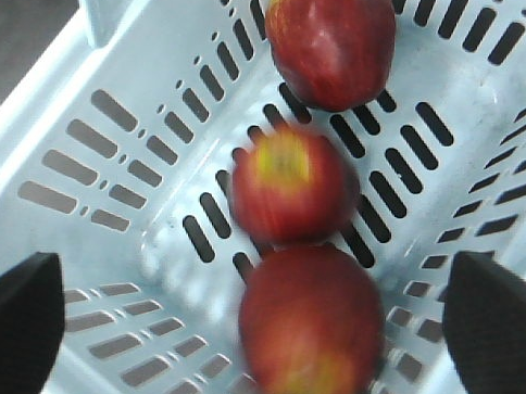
How far in the gripper's pointing direction does the basket at (100, 166) lie beyond the fingertips? -> 15.0 cm.
Side of the basket at (100, 166) with respect to the end effector: left or right? -> Left.
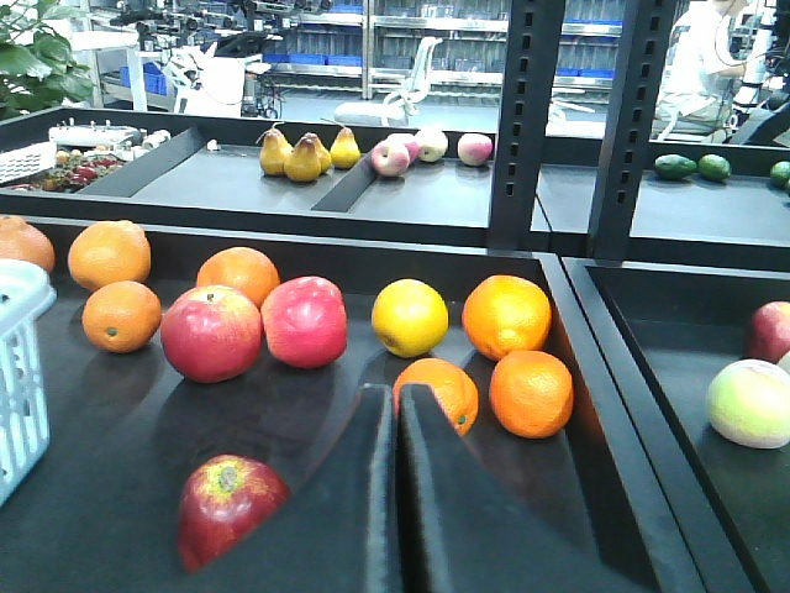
How far in the gripper's pointing direction does the basket at (26, 290) lie beyond the fingertips? -> 31.0 cm.
Side of the basket at (26, 290) with respect to the end effector: left or right? -> Left.
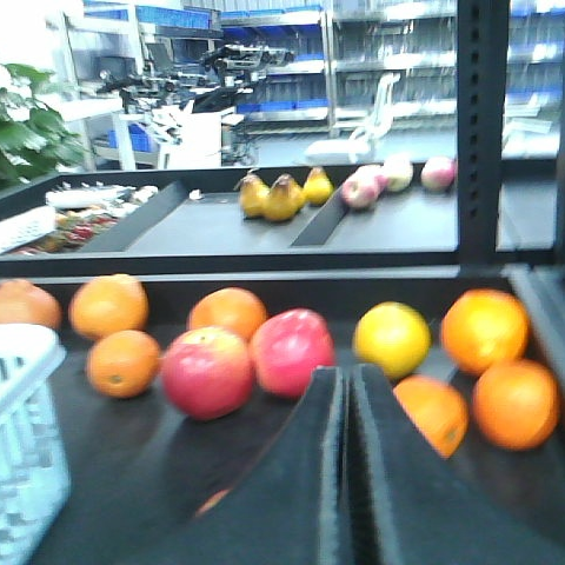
How far in the gripper's pointing direction does the basket at (18, 459) lie beyond the fingertips? -> 24.8 cm.
Side of the basket at (18, 459) with respect to the end effector: left or right? -> Left.
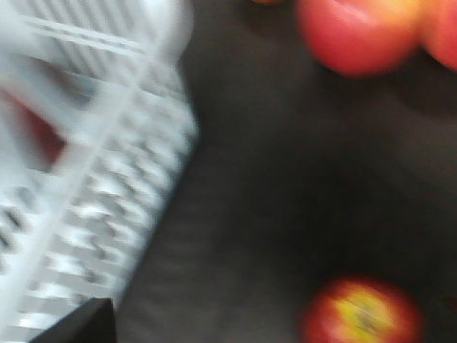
How far in the gripper's pointing direction does the basket at (57, 236) lie beyond the fingertips? -> 11.3 cm.
Side of the basket at (57, 236) with respect to the end effector: left or right? -> Left.
